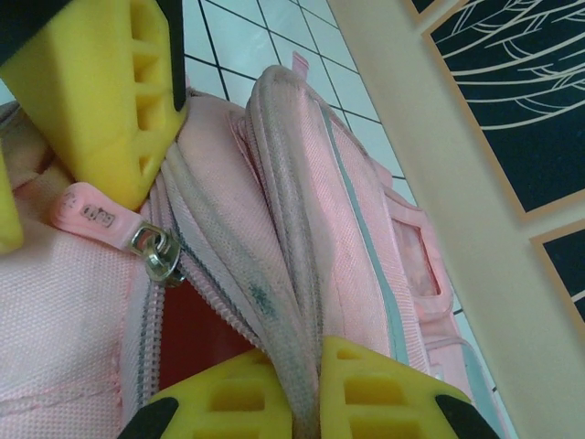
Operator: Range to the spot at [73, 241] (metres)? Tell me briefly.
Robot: Depth: 0.092 m.
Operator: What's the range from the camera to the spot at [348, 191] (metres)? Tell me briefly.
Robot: Roughly 0.146 m.
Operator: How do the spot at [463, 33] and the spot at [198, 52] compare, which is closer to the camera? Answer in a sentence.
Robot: The spot at [198, 52] is the nearer one.
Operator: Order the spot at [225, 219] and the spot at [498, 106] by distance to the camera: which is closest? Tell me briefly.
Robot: Closer: the spot at [225, 219]
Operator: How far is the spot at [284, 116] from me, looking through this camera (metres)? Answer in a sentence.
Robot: The spot at [284, 116] sits about 0.123 m away.
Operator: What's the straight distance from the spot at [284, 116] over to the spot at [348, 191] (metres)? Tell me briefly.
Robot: Close to 0.042 m.
